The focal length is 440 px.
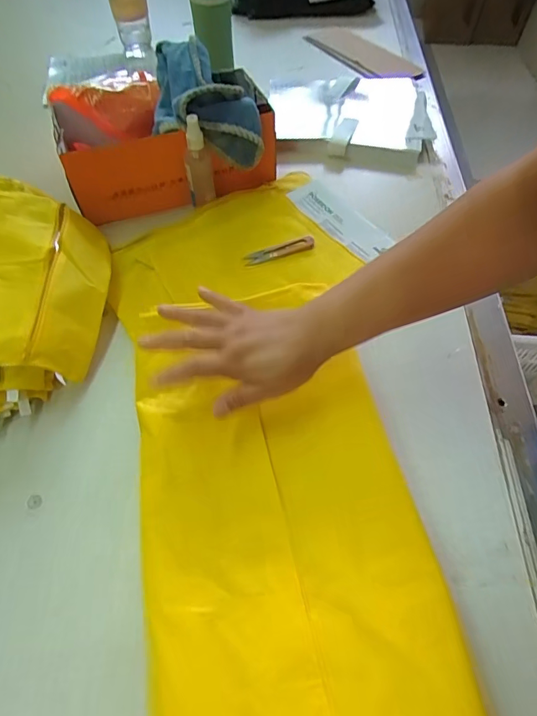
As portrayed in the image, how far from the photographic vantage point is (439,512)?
42.6 centimetres

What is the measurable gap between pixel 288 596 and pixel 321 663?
45mm

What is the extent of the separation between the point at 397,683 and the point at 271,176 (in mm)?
653

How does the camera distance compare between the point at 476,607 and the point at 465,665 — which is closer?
the point at 465,665

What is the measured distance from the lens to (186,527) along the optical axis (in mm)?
355

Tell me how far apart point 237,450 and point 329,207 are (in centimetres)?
45.2

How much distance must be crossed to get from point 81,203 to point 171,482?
450 millimetres

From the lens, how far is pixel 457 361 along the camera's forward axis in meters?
0.512

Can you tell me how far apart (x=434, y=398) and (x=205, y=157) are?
0.436 meters

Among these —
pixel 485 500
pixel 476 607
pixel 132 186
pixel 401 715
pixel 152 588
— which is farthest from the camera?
pixel 132 186

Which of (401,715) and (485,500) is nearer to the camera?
(401,715)

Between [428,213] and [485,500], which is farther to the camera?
[428,213]

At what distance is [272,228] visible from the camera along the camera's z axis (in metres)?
0.634

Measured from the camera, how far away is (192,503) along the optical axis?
36.6 centimetres

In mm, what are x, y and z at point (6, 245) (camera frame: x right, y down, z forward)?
(-314, -135, 526)

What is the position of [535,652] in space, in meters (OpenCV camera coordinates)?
(0.220, 0.243, 0.361)

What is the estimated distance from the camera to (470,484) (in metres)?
0.439

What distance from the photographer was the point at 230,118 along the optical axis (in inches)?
23.13

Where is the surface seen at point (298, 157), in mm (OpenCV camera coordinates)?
(54, -360, 787)

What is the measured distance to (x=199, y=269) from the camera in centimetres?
59.6

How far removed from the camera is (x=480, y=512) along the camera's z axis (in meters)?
0.422

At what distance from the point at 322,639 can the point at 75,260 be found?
1.524 feet

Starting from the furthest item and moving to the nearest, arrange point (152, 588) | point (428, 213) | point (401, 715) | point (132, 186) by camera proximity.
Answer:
point (428, 213) > point (132, 186) > point (152, 588) > point (401, 715)
